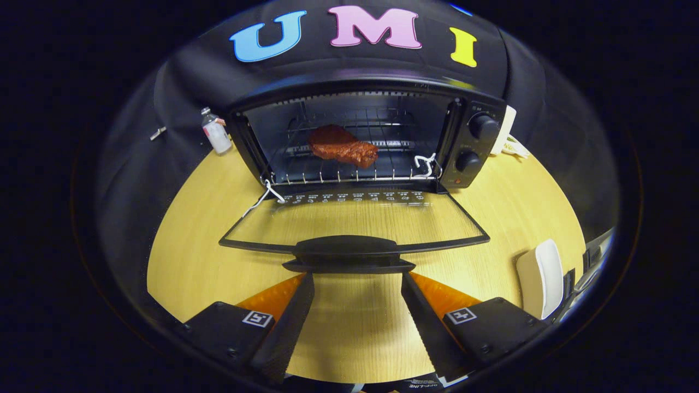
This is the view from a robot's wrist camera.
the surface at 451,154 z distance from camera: 7.8 inches
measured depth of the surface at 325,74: 5.3 inches
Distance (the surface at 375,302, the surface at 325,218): 5.7 inches
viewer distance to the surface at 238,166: 14.6 inches
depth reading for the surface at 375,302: 6.6 inches
